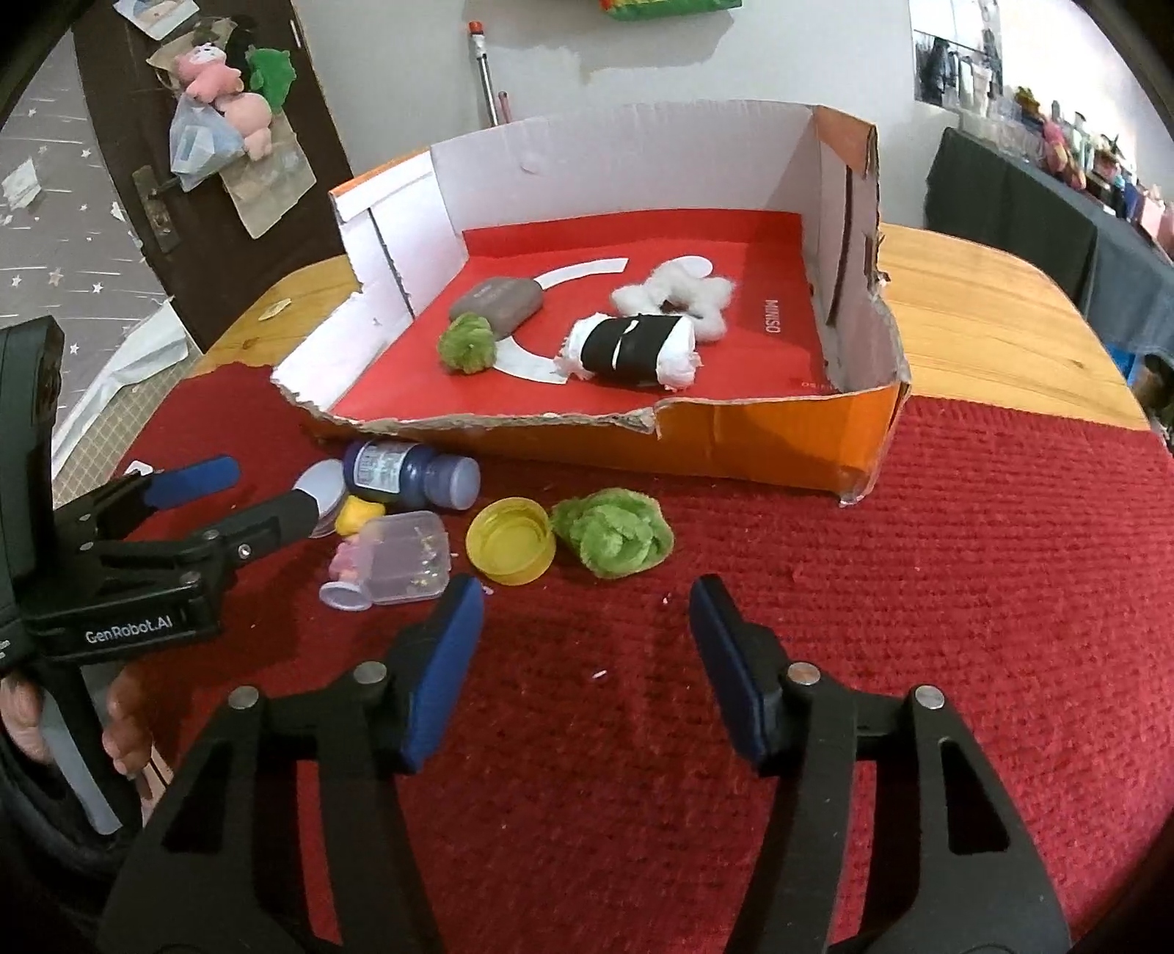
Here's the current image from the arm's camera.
Would a stick that only spans the distance from the camera to the green fuzzy ball be long enough to touch the black-banded white roll from the camera?
A) no B) yes
Answer:
A)
Measuring in pixels up from the bottom edge of the photo, is the black-banded white roll at a greater height than the yellow cap at column 511, row 540?
A) no B) yes
Answer:
B)
